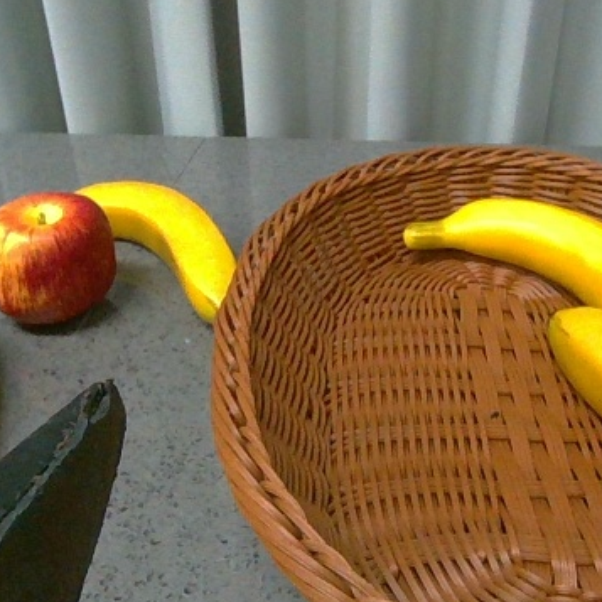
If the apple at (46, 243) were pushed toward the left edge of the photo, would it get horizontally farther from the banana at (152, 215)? yes
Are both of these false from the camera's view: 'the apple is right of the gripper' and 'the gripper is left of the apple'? yes
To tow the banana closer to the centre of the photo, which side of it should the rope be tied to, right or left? right
